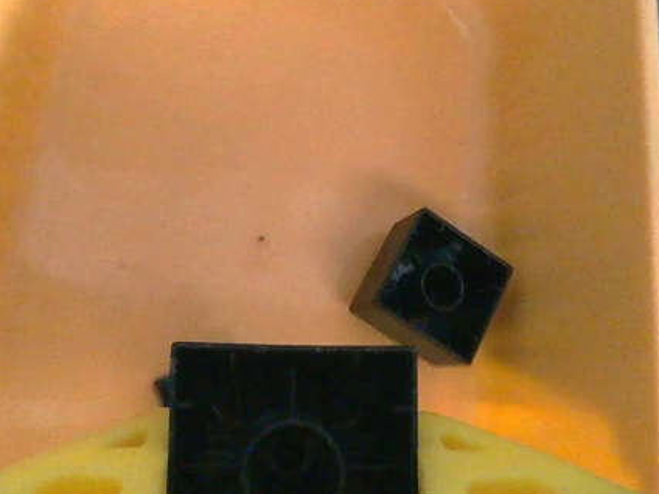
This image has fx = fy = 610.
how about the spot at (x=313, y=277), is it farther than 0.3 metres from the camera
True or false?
false
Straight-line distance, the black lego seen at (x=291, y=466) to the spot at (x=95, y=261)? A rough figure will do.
0.11 metres
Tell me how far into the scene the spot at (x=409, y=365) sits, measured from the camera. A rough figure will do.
0.07 metres
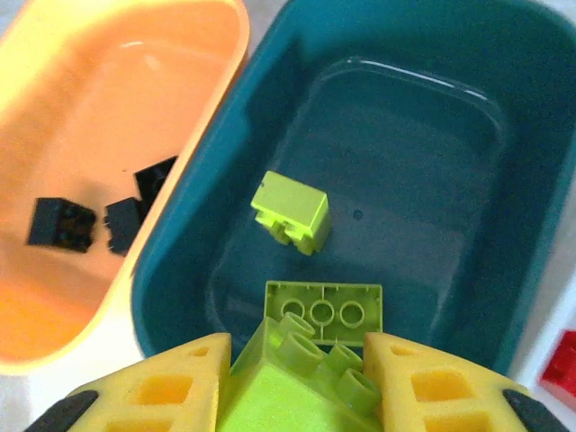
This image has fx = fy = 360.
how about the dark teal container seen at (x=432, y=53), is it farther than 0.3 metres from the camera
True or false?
false
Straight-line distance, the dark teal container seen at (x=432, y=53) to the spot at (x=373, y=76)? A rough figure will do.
0.04 metres
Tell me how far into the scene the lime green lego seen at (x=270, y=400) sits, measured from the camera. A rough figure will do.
0.06 metres
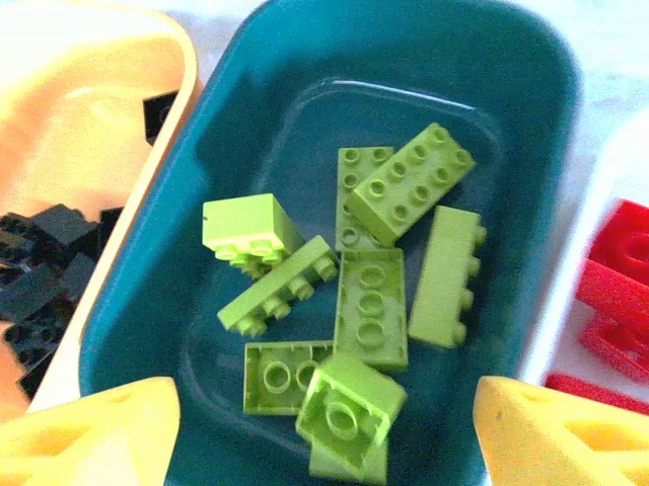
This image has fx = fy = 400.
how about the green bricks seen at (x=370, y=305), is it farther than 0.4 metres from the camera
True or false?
false
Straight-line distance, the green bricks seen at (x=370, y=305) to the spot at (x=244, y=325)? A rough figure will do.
0.06 metres
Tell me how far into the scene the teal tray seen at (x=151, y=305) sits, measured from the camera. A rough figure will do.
0.19 metres
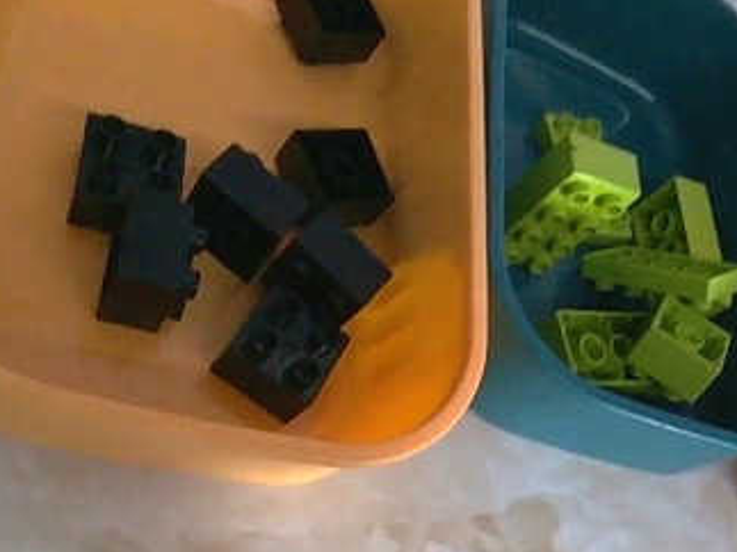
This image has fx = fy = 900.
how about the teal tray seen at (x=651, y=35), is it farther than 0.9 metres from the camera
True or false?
false
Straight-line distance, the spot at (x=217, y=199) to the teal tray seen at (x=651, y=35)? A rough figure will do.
0.26 metres
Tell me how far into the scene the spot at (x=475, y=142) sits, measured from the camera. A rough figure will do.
0.31 metres
